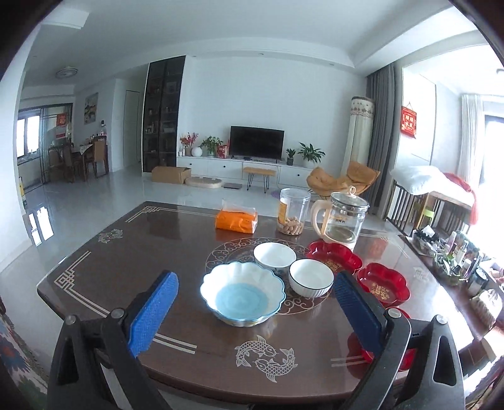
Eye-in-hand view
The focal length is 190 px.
With col = int(2 * x / width), which index would the red flower-shaped plate located at (377, 279) get, column 0 or column 1? Answer: column 1
In a top-bottom mirrored copy of this photo, which side shows the red flower-shaped plate located at (377, 279), right or left? Answer: right
